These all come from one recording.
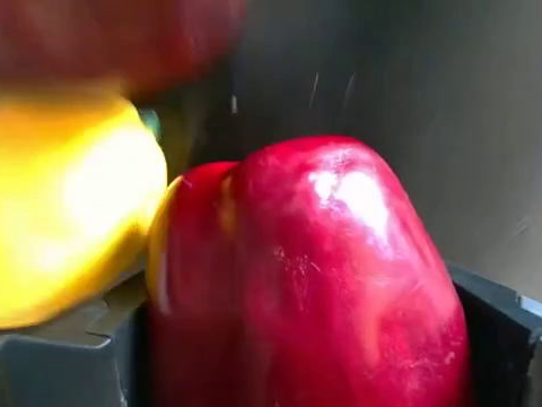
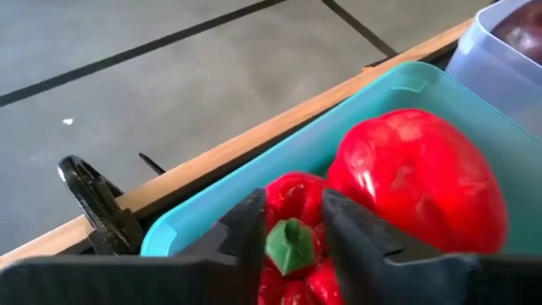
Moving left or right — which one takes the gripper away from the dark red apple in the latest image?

Left

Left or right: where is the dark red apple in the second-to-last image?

Left

